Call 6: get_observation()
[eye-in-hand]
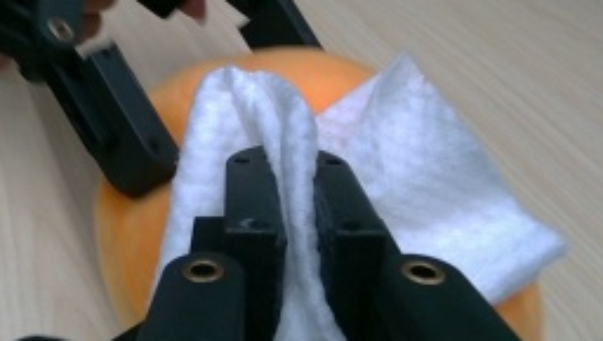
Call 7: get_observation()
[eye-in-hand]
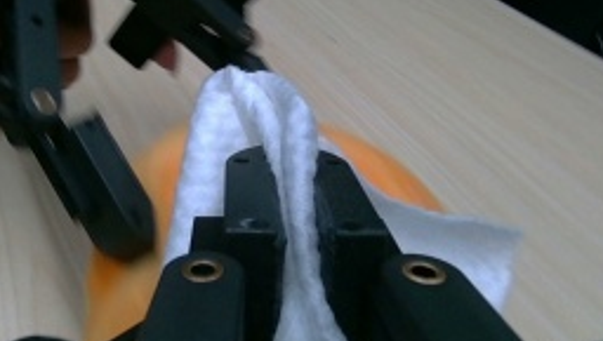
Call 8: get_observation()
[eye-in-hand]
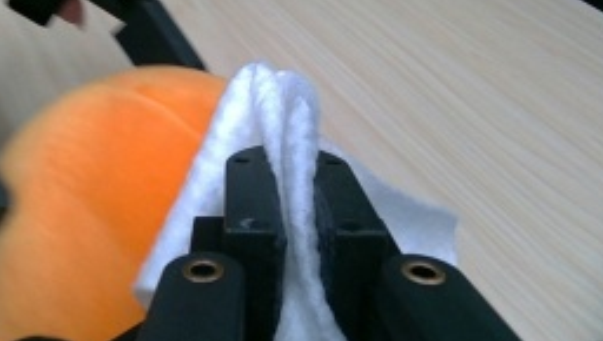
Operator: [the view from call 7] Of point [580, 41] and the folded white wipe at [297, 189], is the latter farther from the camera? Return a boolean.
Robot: False
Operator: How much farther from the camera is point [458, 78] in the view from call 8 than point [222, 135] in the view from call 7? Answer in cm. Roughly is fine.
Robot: 26 cm.
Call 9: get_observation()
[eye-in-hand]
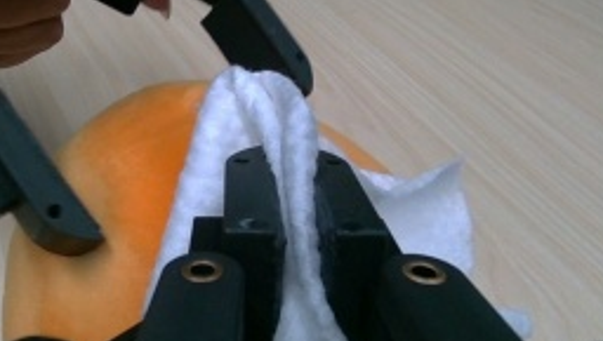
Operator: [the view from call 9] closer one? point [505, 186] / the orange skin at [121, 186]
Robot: The orange skin at [121, 186].
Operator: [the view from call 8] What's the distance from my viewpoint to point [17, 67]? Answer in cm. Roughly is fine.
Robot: Approx. 28 cm.
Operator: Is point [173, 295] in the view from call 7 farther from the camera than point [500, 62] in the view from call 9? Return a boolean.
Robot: False
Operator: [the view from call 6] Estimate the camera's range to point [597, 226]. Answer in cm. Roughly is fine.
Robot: Approx. 28 cm.
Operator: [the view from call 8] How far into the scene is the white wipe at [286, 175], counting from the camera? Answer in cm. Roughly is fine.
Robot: Approx. 10 cm.
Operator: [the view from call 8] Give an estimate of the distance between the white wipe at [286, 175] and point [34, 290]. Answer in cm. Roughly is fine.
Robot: Approx. 5 cm.
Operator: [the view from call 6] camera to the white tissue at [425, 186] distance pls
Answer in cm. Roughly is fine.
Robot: Approx. 10 cm.
